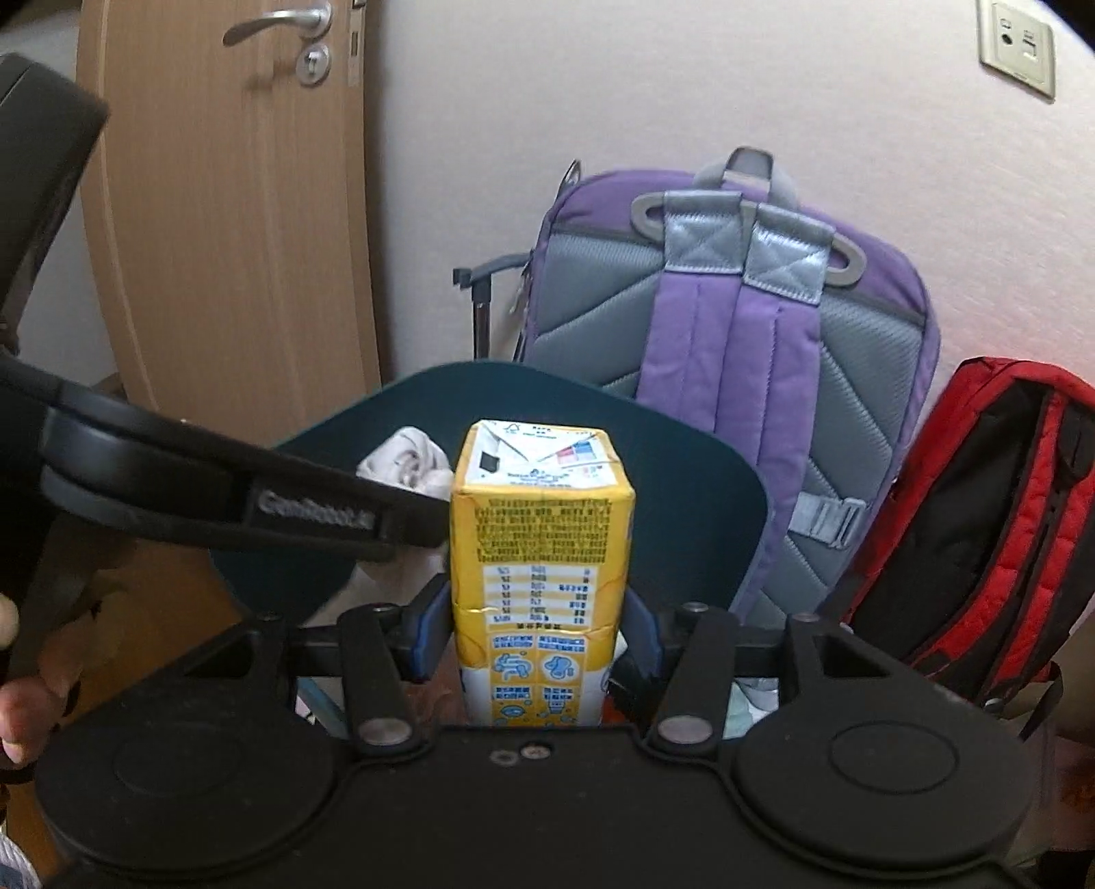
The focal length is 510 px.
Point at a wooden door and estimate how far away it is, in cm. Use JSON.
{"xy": [226, 204], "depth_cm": 56.0}
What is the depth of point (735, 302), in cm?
28.1
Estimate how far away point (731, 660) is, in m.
0.074
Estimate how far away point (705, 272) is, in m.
0.284
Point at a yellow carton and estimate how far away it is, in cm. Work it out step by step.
Pixel: (540, 547)
Edge pixels: (450, 569), (626, 583)
Size in pixels = √((626 − 450)² + (583 − 569)²) = 177 px
Actual size ≈ 3.7 cm
Distance = focal length × actual size ÷ size in pixels = 510 × 3.7 ÷ 177 = 10.7 cm
